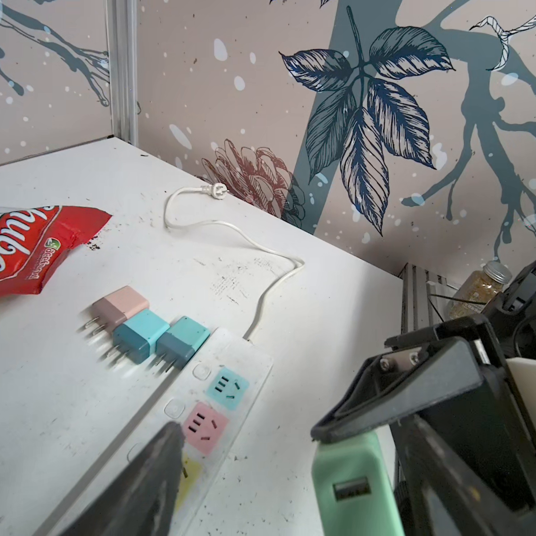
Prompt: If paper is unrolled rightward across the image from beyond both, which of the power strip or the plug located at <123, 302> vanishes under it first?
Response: The plug.

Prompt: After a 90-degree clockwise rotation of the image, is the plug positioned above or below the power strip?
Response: Above.

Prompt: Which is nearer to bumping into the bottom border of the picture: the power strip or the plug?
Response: The power strip.

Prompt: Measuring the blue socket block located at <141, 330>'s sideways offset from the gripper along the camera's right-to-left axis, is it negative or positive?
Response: Positive.

